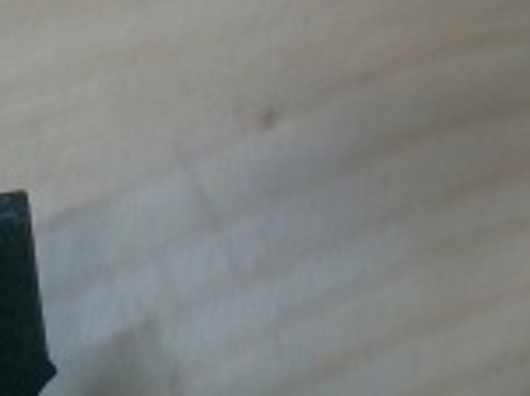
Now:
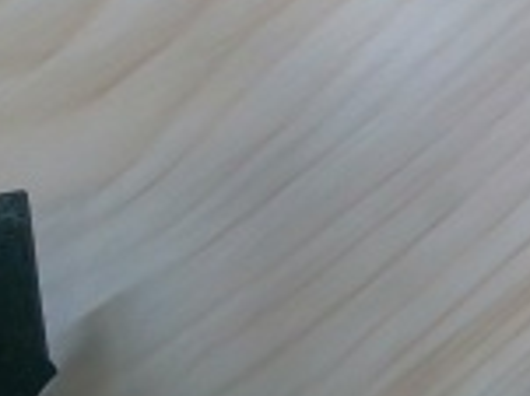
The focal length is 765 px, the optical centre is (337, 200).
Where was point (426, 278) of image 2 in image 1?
out of view
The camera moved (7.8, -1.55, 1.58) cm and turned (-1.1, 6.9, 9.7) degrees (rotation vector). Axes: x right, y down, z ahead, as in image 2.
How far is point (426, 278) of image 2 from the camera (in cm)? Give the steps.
Match in image 1: out of view, so can't triangulate
Depth by eye ≈ 11.0 cm
